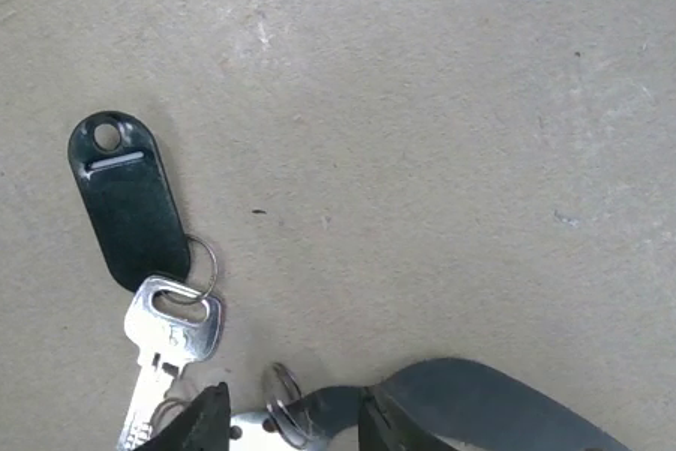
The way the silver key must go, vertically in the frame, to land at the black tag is up.
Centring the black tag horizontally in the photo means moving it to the right.
